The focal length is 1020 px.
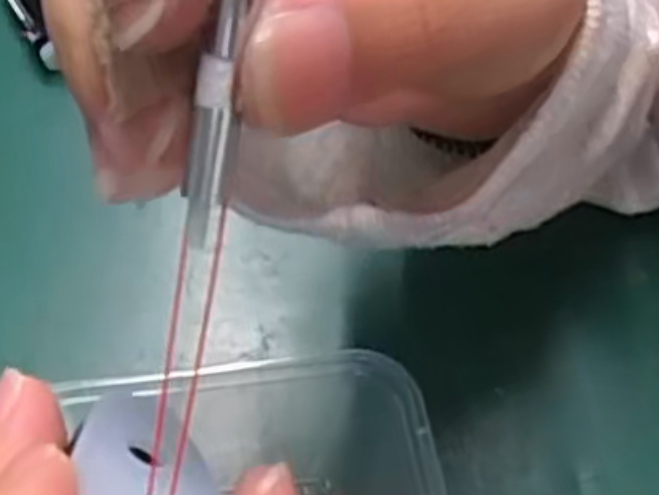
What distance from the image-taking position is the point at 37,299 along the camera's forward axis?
0.345m

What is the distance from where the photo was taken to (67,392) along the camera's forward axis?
25.9 cm

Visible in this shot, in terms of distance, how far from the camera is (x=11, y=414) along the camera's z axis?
4.81 inches

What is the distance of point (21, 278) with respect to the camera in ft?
1.143

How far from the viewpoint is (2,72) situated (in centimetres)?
39.0
